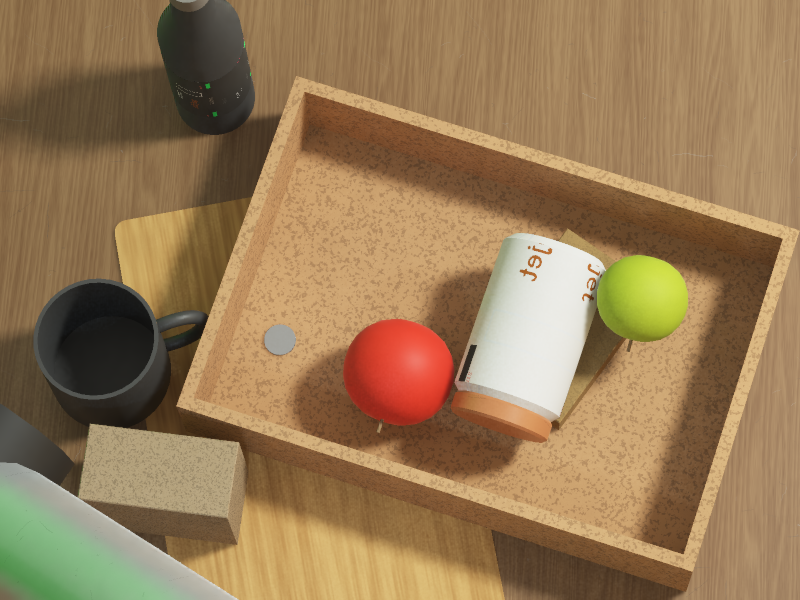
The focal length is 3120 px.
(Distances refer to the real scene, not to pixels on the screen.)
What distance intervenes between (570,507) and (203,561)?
0.267 metres

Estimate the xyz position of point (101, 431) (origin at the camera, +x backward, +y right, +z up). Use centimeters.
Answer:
(-217.8, -20.8, -9.2)

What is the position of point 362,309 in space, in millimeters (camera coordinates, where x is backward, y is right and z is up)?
(-2291, -28, -7)

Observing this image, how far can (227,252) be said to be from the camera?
90.90 inches

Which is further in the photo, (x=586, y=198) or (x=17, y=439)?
(x=586, y=198)

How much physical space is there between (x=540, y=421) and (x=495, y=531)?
0.335 feet

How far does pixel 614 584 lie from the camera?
223.4cm

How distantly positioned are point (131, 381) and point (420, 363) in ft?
0.740

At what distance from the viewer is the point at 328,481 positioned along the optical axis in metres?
2.259

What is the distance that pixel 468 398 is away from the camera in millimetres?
2194

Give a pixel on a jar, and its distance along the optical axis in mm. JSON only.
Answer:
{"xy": [528, 337], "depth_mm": 2186}

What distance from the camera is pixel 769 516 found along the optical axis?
7.364 ft

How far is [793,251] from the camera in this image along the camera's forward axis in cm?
229.9

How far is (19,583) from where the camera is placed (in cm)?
179.1

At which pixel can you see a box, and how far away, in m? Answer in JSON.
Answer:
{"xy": [165, 483], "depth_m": 2.166}

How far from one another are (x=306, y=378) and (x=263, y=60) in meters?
0.252

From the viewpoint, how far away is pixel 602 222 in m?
2.304

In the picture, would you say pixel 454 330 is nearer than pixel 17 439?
No
